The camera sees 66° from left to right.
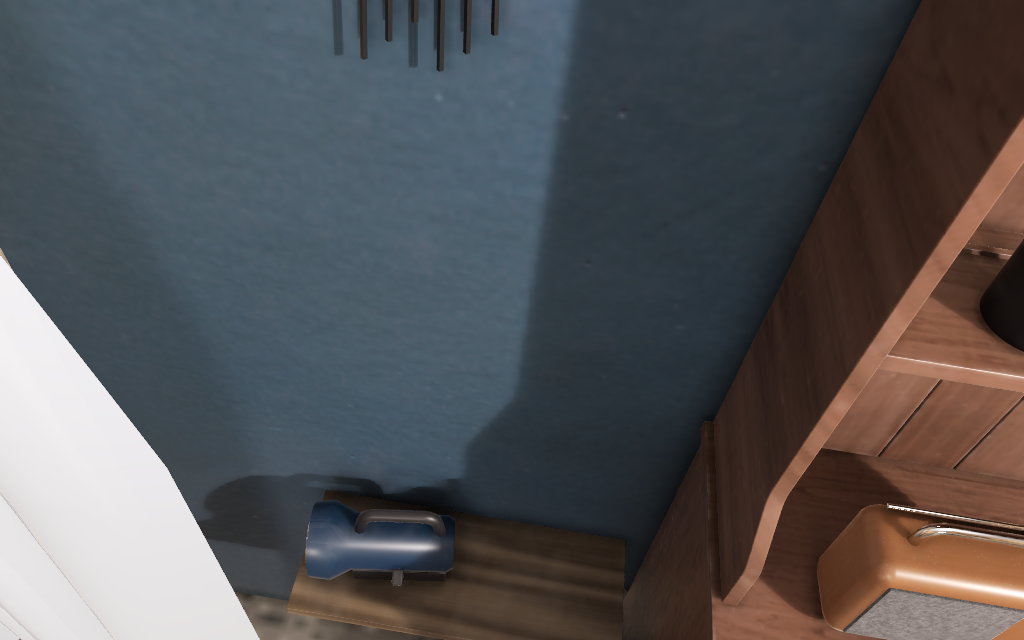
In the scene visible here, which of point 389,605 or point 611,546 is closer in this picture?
point 389,605

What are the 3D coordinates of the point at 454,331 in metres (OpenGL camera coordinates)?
(-0.070, -0.014, -0.951)

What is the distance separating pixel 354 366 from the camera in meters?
1.031

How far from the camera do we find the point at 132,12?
27.21 inches

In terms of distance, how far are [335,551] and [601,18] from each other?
2.694 feet

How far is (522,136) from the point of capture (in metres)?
0.731

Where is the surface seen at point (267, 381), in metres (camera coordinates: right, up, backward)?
(-0.338, -0.085, -1.083)

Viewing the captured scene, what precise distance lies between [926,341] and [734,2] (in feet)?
0.996

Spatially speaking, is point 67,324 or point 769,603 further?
point 67,324

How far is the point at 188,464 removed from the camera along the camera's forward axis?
129.1 cm

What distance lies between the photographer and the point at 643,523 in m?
1.231

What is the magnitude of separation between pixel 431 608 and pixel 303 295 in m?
0.534

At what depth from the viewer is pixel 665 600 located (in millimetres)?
1104

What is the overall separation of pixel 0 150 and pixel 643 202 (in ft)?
2.230

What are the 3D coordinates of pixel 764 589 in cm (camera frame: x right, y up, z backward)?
(27.7, -29.6, -86.0)

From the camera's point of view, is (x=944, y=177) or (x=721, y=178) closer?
(x=944, y=177)

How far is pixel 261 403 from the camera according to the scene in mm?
1126

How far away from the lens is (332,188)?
0.810 m

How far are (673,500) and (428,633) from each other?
41.1 cm

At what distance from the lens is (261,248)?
0.890 metres

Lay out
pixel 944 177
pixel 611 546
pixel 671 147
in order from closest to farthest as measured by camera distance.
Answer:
pixel 944 177
pixel 671 147
pixel 611 546

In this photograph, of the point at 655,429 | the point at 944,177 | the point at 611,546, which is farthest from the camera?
the point at 611,546

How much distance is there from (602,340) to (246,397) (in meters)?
0.531
